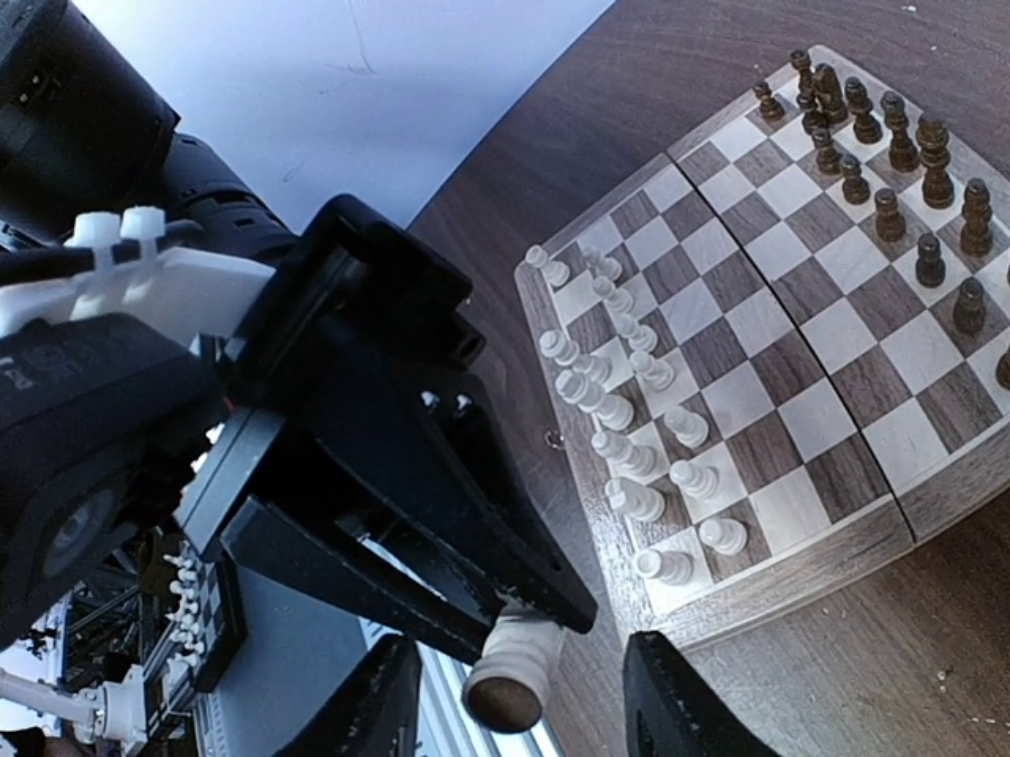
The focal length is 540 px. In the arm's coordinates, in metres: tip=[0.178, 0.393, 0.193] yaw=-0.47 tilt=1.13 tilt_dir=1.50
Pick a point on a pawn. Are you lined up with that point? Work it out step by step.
Pawn: pixel (892, 227)
Where the gripper would land if lowered straight down: (521, 660)
Gap right in the picture ≈ 0.120 m
Gap up in the picture ≈ 0.164 m
Picture right, in the arm's axes = (cos(yaw), sin(yaw)) = (cos(-0.47), sin(-0.47)) = (0.892, -0.453)
Picture up, in the arm's axes = (-sin(yaw), cos(yaw)) = (0.453, 0.892)
Move = gap right · picture right + gap up · picture up = 0.120 · (0.892, -0.453) + 0.164 · (0.453, 0.892) = (0.181, 0.092) m
Goal = tip + move = (0.178, 0.393) + (0.181, 0.092) = (0.359, 0.485) m
Distance to move = √(0.181² + 0.092²) = 0.203 m
Lined up (within 0.02 m)? 0.203 ≥ 0.02, so no
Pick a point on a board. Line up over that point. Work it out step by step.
Board: pixel (854, 410)
Where the gripper would land if lowered straight down: (521, 660)
Gap right in the picture ≈ 0.066 m
Gap up in the picture ≈ 0.089 m
Picture right, in the arm's axes = (cos(yaw), sin(yaw)) = (cos(-0.47), sin(-0.47)) = (0.892, -0.453)
Picture up, in the arm's axes = (-sin(yaw), cos(yaw)) = (0.453, 0.892)
Move = gap right · picture right + gap up · picture up = 0.066 · (0.892, -0.453) + 0.089 · (0.453, 0.892) = (0.099, 0.049) m
Goal = tip + move = (0.178, 0.393) + (0.099, 0.049) = (0.277, 0.442) m
Distance to move = √(0.099² + 0.049²) = 0.110 m
Lined up before moving (within 0.02 m)? 0.110 ≥ 0.02, so no
